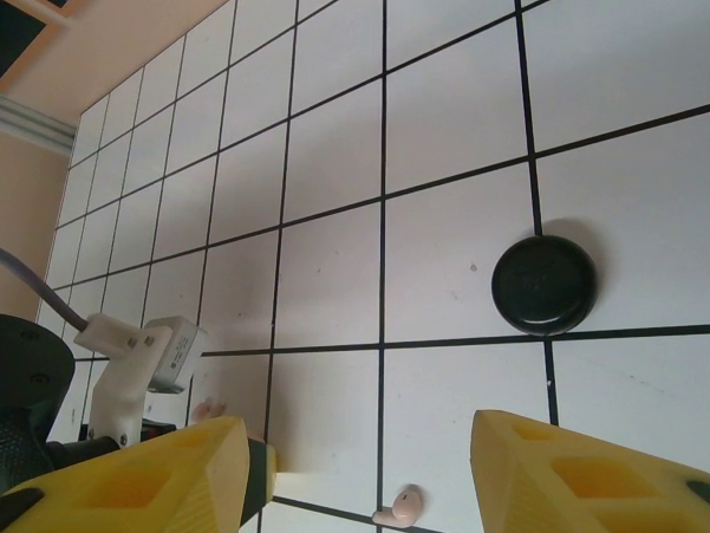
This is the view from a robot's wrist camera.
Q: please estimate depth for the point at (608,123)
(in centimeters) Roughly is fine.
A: 24
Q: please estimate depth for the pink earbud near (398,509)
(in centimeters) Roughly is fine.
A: 25
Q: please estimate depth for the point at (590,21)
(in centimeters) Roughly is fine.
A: 26
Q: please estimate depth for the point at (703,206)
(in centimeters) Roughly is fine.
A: 21
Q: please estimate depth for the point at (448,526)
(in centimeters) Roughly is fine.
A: 24
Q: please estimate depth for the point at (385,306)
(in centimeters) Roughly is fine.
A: 30
